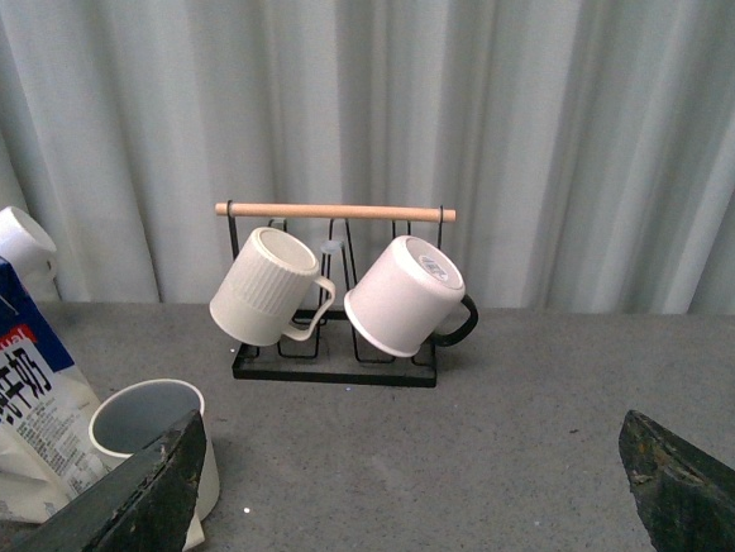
Question: How far laterally do the gripper fingers have to travel to be aligned with the cup near column 413, row 288, in mm?
Answer: 38 millimeters to the right, roughly.

Question: Still short of the cup near column 413, row 288 after the jaws advance 600 millimeters straight ahead? (yes/no)
Answer: No.

